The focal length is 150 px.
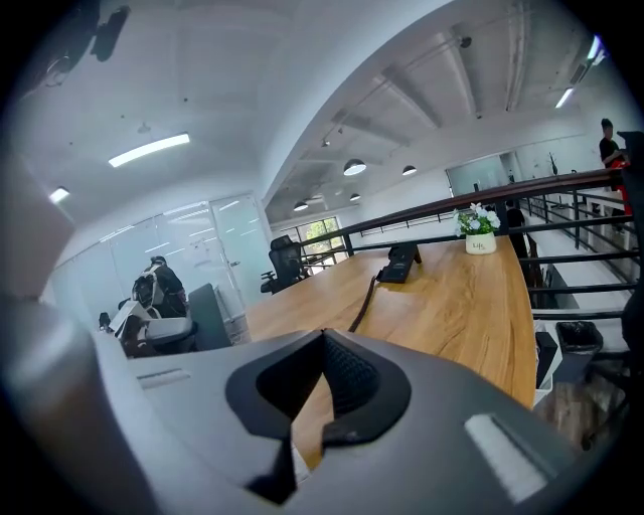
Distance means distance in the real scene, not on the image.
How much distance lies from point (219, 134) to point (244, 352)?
350.1cm

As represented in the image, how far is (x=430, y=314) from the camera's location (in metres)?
0.314

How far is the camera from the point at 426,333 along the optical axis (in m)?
0.268

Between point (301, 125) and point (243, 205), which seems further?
point (243, 205)

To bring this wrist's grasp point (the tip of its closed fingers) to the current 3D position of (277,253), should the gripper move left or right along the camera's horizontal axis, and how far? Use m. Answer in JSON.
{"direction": "left", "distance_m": 0.747}

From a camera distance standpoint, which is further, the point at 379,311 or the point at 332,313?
the point at 332,313

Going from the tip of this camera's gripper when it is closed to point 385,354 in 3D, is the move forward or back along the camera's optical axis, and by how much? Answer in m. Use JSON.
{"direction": "back", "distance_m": 0.040}

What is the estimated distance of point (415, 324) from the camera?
307 mm

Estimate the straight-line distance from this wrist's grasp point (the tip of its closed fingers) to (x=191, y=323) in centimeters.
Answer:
19.7

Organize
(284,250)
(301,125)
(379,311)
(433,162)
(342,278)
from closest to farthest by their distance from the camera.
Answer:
(379,311), (342,278), (301,125), (284,250), (433,162)

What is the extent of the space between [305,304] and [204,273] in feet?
10.107

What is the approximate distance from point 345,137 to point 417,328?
4.222 metres

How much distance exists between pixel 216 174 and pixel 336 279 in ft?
11.415

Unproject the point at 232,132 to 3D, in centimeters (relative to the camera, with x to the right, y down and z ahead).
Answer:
(-171.2, -224.2, 212.6)

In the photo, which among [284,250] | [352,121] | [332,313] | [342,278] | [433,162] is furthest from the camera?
[433,162]

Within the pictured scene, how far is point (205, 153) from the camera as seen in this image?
2324 mm

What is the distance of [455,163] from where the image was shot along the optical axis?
129.00 inches

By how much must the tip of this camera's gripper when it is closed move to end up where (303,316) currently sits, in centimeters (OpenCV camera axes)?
(-7.4, 17.6, 42.1)

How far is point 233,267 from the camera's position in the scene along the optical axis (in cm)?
293.2

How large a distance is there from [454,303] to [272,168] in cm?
296.5

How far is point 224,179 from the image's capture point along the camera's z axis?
2.724m

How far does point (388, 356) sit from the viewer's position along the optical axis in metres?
0.064

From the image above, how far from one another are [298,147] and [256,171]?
178.1cm

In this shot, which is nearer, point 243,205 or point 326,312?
point 326,312

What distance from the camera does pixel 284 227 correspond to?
4940mm

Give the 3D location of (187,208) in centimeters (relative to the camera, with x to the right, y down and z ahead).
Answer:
(-284.0, -92.1, 245.1)

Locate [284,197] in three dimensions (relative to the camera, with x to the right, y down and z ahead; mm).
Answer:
(-1406, -1900, 4937)
